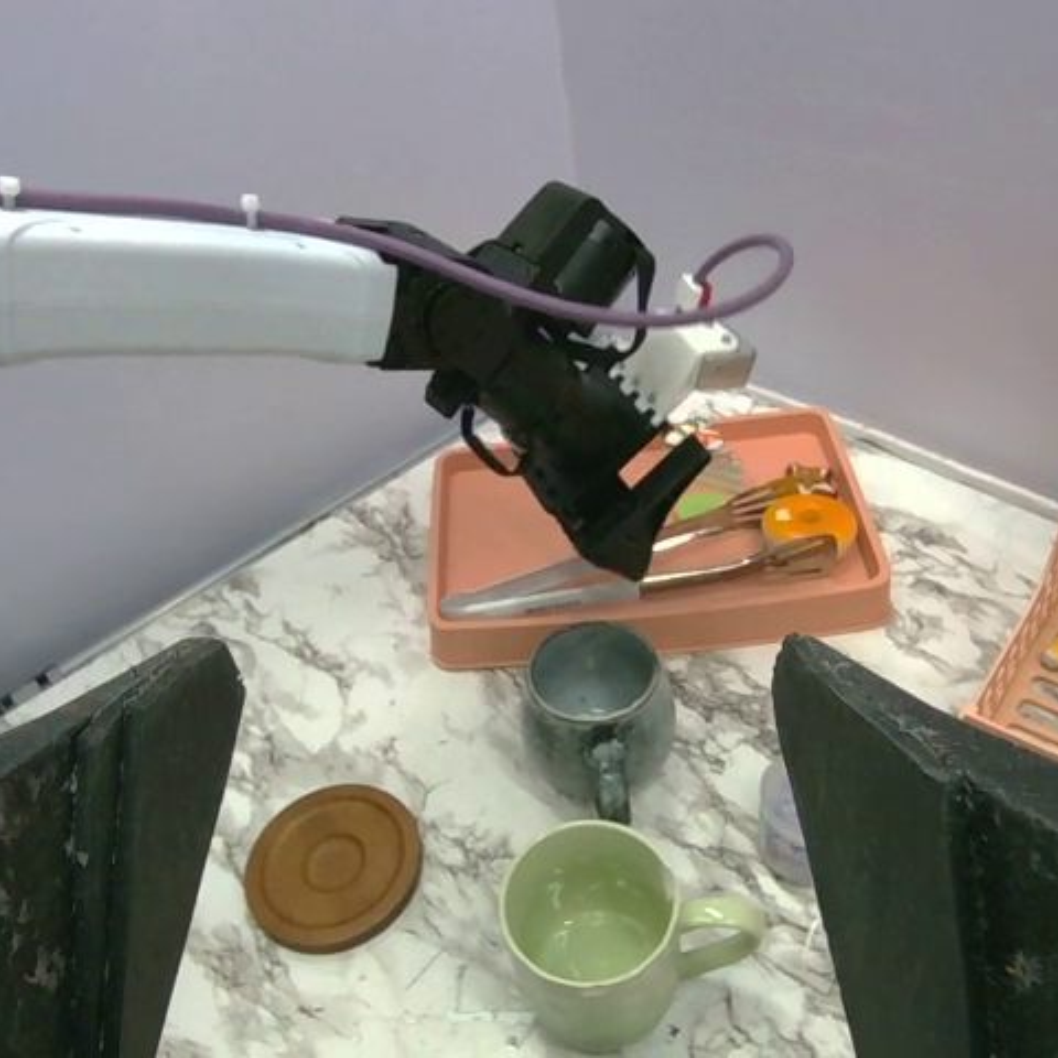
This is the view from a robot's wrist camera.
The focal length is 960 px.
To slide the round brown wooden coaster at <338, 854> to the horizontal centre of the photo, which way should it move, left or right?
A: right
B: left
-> A: right
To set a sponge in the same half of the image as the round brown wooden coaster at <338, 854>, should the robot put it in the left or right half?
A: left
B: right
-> A: left
